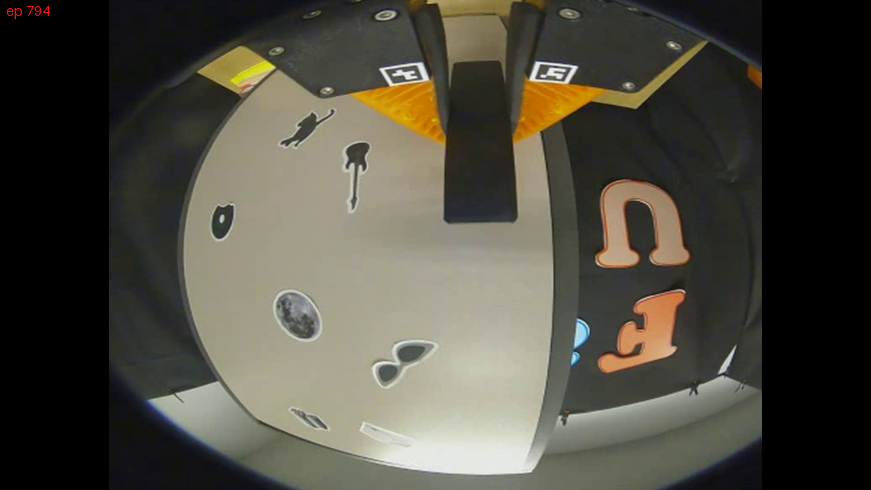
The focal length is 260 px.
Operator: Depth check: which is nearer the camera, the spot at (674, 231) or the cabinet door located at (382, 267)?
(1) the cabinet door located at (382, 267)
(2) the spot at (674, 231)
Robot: 1
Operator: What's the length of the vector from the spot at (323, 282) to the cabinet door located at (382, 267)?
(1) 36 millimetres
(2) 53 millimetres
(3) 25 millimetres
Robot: 2
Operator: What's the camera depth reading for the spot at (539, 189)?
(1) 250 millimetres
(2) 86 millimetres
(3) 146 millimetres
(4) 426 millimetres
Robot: 3
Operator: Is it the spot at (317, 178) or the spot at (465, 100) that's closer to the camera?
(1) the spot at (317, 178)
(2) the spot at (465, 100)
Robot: 2
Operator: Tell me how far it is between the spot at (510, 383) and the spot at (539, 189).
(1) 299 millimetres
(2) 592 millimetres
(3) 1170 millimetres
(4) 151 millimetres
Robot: 4
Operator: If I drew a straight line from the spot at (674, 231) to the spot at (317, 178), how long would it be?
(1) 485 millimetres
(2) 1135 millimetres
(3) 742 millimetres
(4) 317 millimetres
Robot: 3
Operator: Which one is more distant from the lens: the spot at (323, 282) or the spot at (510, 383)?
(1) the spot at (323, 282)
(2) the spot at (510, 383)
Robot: 1
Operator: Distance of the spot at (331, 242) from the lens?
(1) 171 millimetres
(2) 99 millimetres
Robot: 1
